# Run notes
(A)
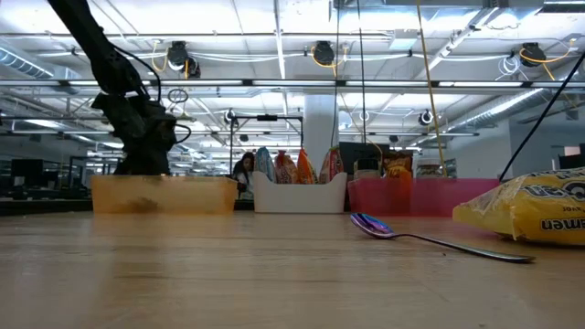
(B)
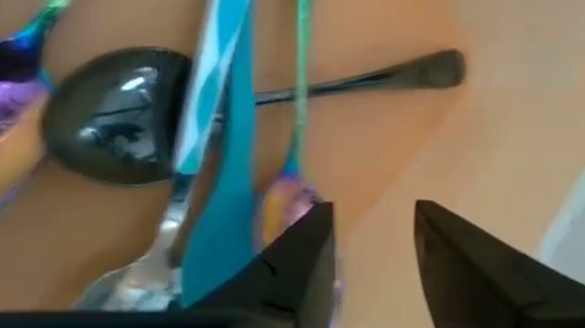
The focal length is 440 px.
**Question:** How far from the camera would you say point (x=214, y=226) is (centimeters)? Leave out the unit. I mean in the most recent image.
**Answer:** 15

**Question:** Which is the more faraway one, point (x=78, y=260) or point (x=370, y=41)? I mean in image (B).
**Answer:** point (x=370, y=41)

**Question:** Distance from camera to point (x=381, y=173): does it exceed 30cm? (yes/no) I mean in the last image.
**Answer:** No.

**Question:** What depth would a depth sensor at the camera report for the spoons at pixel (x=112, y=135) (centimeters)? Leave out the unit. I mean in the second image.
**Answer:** 12

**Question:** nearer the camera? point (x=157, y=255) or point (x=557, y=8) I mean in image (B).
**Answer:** point (x=157, y=255)

